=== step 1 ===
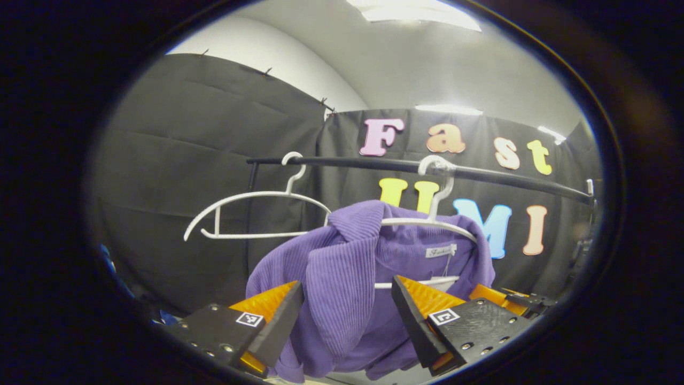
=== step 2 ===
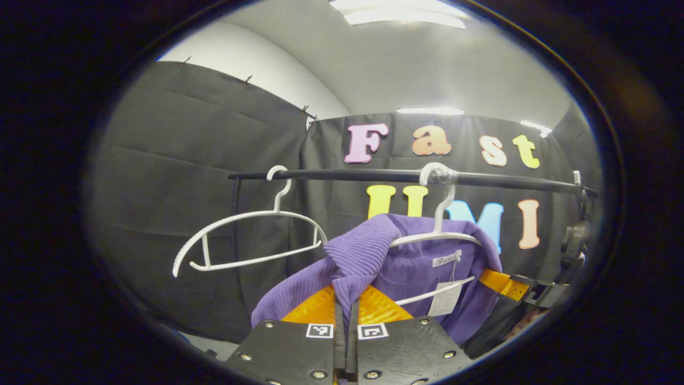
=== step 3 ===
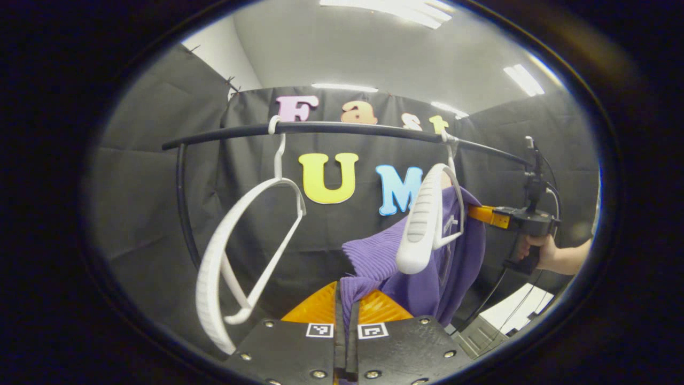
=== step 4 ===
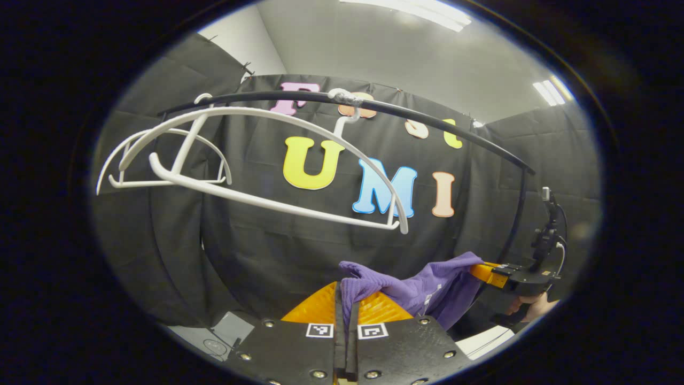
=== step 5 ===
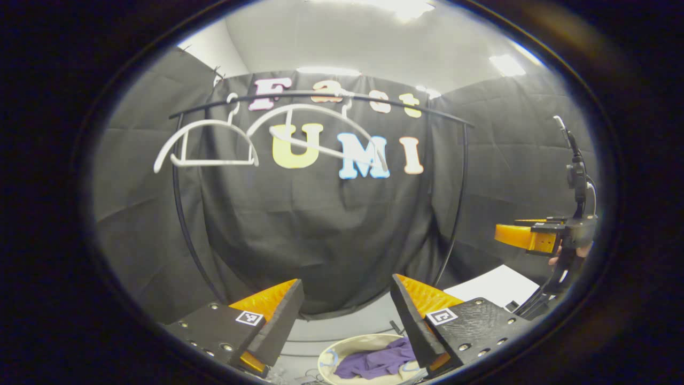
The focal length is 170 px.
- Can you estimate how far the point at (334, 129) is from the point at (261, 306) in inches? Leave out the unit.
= 44.0
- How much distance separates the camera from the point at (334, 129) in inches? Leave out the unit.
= 41.2
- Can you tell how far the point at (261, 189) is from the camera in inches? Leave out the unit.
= 35.4
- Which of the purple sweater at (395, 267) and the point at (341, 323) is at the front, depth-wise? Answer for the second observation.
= point at (341, 323)
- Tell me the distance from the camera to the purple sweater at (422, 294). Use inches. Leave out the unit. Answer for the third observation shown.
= 5.8
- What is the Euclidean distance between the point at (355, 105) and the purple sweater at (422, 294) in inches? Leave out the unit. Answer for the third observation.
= 45.9
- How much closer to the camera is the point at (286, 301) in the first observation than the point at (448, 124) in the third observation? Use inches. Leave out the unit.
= 41.2
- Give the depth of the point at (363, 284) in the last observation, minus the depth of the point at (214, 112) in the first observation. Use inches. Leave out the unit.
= 19.9
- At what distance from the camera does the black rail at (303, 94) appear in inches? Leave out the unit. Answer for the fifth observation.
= 12.3
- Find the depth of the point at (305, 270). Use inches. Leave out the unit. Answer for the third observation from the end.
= 31.3
